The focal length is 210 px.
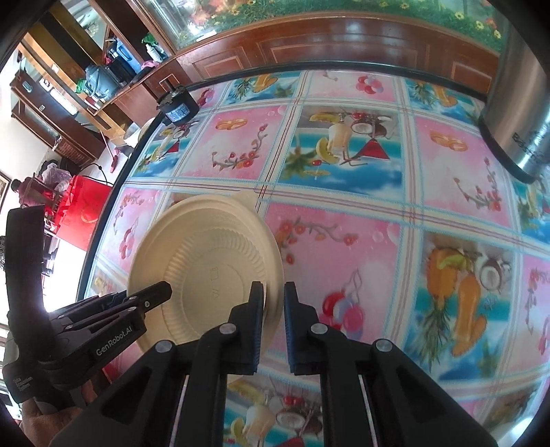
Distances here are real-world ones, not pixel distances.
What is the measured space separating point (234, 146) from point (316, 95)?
13.3cm

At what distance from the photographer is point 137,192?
285 millimetres

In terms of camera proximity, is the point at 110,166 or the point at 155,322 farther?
the point at 110,166

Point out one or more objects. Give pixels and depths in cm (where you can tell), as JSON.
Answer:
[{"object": "cream ribbed bowl", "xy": [206, 261], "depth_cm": 17.7}, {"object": "tall steel pot", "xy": [516, 102]}]

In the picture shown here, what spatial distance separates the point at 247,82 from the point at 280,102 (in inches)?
4.13

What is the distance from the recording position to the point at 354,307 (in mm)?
146

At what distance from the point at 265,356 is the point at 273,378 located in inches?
0.82

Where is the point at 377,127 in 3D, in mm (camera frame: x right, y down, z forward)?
(117, -118, 195)

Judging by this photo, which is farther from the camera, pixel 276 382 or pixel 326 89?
pixel 326 89

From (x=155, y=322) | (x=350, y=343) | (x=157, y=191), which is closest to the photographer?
(x=350, y=343)

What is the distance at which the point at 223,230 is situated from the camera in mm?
172

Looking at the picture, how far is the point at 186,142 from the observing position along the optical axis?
28.7 cm

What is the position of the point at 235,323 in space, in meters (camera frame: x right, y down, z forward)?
(-0.016, 0.039, 0.085)

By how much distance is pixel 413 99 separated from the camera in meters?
0.19

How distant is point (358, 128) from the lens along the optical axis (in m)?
0.20

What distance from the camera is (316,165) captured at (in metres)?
0.20

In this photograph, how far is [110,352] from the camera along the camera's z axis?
0.07m
